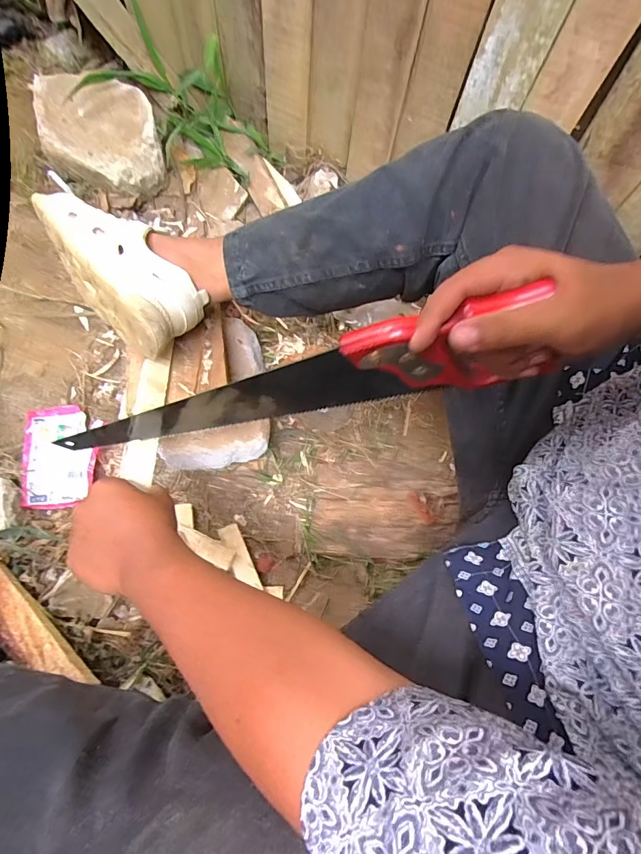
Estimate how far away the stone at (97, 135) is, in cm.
75.7
